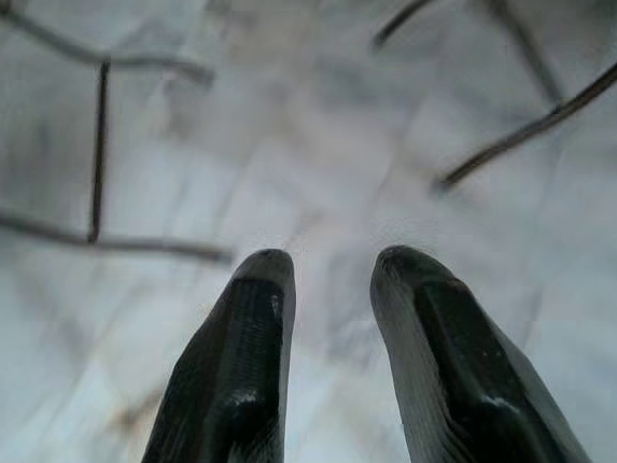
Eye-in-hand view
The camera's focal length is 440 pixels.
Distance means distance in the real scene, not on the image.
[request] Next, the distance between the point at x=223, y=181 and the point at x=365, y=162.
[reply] About 29.2 cm.
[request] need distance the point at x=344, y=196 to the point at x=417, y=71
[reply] About 33.7 cm.
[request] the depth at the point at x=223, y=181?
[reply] About 90.2 cm.
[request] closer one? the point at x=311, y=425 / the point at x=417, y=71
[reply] The point at x=311, y=425.
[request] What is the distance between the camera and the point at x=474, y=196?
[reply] About 83.3 cm.
